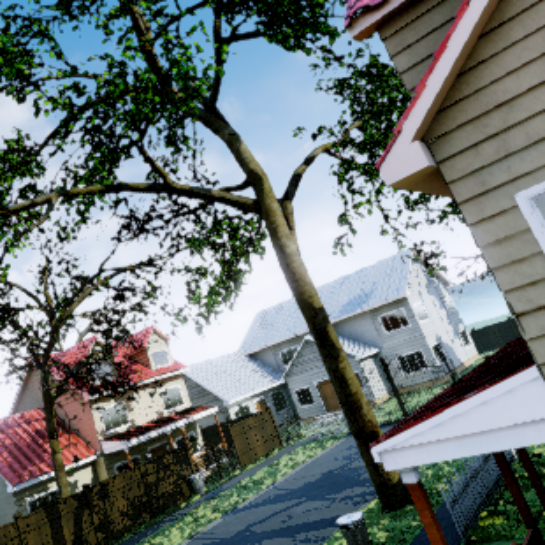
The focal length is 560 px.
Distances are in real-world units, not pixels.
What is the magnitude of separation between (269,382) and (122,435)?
16529 mm

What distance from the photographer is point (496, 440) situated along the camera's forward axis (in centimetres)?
645

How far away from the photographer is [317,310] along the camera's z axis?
1809 cm

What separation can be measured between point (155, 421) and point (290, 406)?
15.7 meters

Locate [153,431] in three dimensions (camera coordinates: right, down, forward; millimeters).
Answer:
(-6725, 8561, 31043)

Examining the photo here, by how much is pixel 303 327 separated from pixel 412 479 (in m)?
39.2

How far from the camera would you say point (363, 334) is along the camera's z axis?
43905 millimetres

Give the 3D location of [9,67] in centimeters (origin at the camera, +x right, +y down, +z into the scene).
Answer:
(-643, -501, 1244)

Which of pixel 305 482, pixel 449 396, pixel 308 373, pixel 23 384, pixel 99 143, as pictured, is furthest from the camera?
pixel 308 373

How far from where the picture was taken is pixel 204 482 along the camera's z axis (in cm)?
3020

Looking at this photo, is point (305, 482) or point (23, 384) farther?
point (23, 384)

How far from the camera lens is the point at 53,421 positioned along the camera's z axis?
2498 centimetres

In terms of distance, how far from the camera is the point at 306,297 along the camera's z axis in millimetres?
18104

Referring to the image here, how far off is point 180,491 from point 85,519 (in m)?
5.87

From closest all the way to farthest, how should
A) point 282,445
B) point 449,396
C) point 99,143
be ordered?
point 449,396
point 99,143
point 282,445

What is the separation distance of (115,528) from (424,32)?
2431 cm

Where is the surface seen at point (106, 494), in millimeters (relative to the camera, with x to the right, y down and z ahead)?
(-7514, 9708, 24969)

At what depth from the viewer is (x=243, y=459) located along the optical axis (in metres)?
33.4

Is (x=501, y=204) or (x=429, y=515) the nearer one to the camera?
(x=501, y=204)

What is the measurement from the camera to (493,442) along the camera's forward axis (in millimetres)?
6472

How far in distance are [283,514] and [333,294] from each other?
2801 centimetres

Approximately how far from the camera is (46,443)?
2954cm

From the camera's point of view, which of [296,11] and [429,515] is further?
[296,11]
